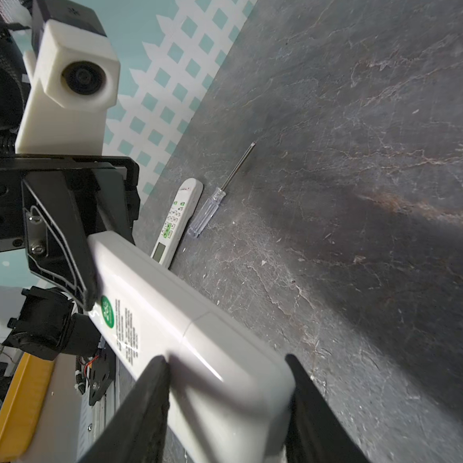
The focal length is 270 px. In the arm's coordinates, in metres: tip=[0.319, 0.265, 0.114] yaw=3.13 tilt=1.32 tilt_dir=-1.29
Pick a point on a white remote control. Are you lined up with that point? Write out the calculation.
White remote control: pixel (188, 195)
Spot straight below the gripper: (222, 374)
Gap right in the picture ≈ -0.167 m
Gap up in the picture ≈ 0.272 m
Picture right, in the arm's axes = (cos(yaw), sin(yaw)) = (cos(3.13), sin(3.13)) = (-1.000, 0.012)
Picture up, in the arm's axes = (-sin(yaw), cos(yaw)) = (-0.012, -1.000)
Move = gap right × picture right + gap up × picture up = -0.167 × (-1.000, 0.012) + 0.272 × (-0.012, -1.000) = (0.164, -0.274) m
New position = tip + move = (0.319, 0.265) + (0.164, -0.274) = (0.483, -0.009) m
Distance to move = √(0.164² + (-0.274)²) = 0.319 m
Lined up (within 0.02 m)? 0.319 ≥ 0.02, so no
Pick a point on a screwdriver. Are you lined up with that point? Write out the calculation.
Screwdriver: pixel (212, 203)
Spot straight below the gripper: (222, 374)
Gap right in the picture ≈ -0.127 m
Gap up in the picture ≈ 0.235 m
Picture right, in the arm's axes = (cos(yaw), sin(yaw)) = (cos(3.13), sin(3.13)) = (-1.000, 0.012)
Picture up, in the arm's axes = (-sin(yaw), cos(yaw)) = (-0.012, -1.000)
Move = gap right × picture right + gap up × picture up = -0.127 × (-1.000, 0.012) + 0.235 × (-0.012, -1.000) = (0.124, -0.237) m
New position = tip + move = (0.319, 0.265) + (0.124, -0.237) = (0.443, 0.028) m
Distance to move = √(0.124² + (-0.237)²) = 0.267 m
Lined up (within 0.02 m)? 0.267 ≥ 0.02, so no
